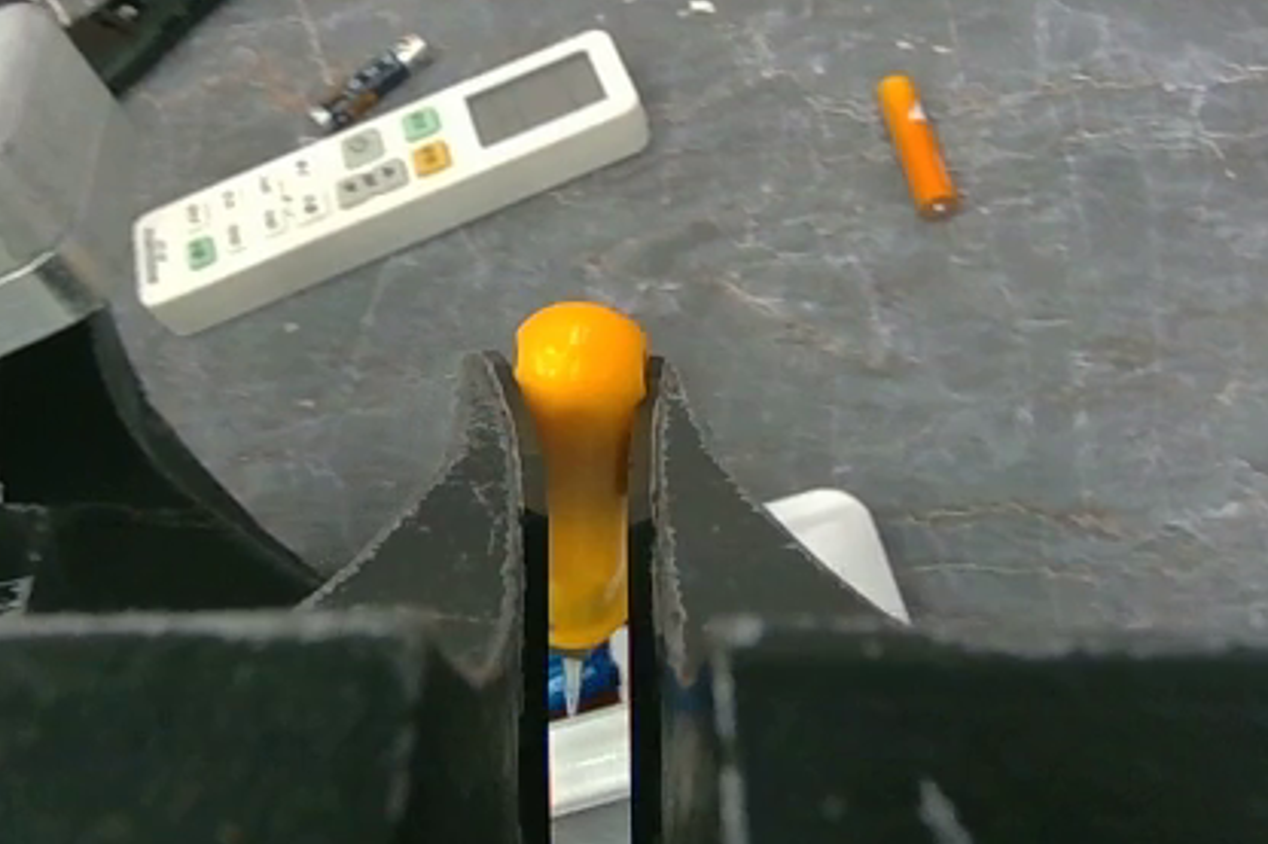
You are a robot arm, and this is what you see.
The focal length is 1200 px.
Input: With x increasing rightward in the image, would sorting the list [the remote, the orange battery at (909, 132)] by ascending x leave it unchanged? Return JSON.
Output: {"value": "yes"}
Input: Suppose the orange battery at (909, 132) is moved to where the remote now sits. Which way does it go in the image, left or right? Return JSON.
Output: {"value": "left"}
